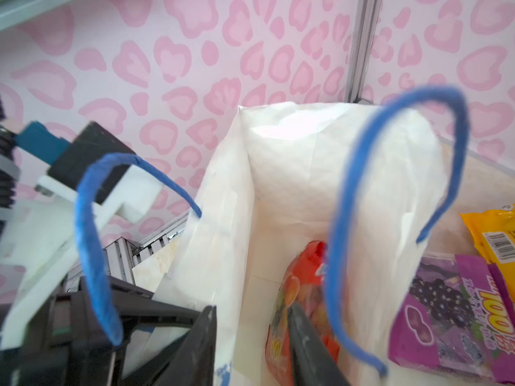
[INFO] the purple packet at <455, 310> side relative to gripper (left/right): right
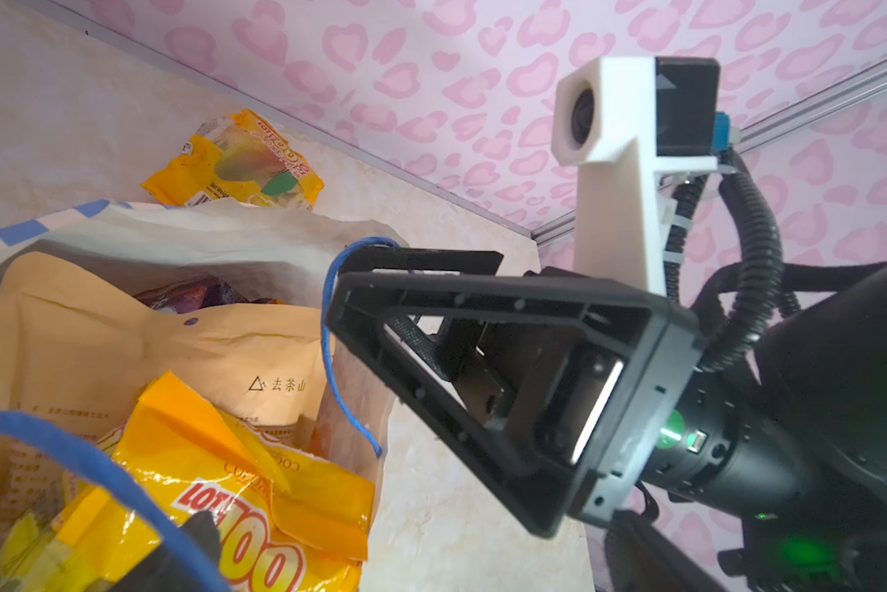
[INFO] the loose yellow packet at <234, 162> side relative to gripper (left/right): left
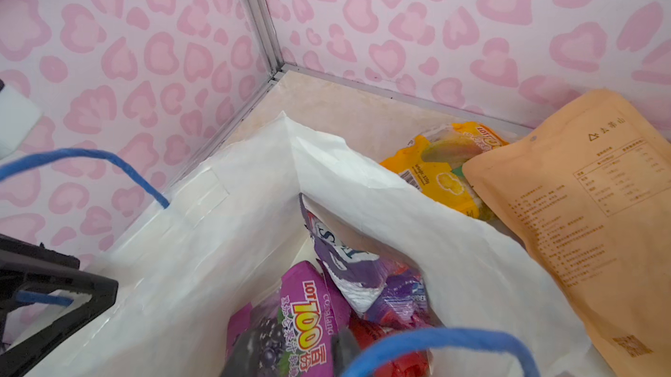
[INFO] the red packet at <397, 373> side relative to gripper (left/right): right
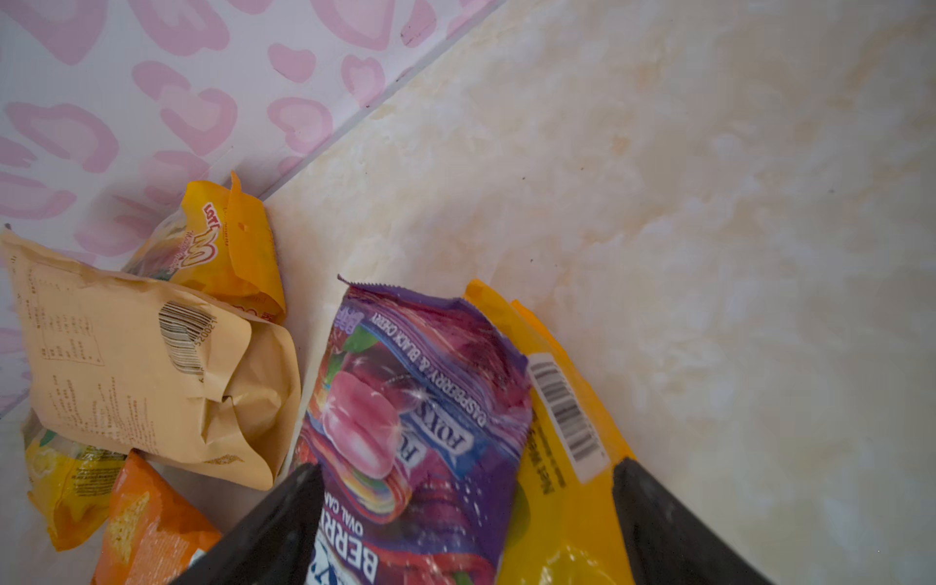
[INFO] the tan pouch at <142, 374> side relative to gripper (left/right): left
